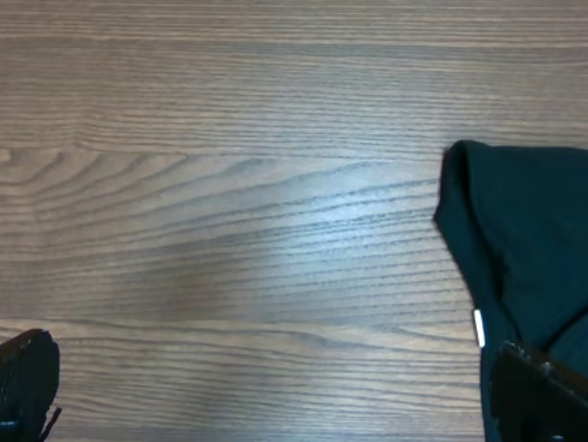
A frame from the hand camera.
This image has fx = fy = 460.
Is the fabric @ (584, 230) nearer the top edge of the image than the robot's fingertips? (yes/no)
Yes.
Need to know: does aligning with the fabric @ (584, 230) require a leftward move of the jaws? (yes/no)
No
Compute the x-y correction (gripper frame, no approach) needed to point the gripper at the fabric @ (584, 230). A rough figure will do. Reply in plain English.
Move the gripper 22 cm to the right and 9 cm down.
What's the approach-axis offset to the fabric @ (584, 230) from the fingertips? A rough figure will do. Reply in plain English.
Estimated 21 cm.
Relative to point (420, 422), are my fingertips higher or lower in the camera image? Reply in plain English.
The fingertips are higher in the camera image.
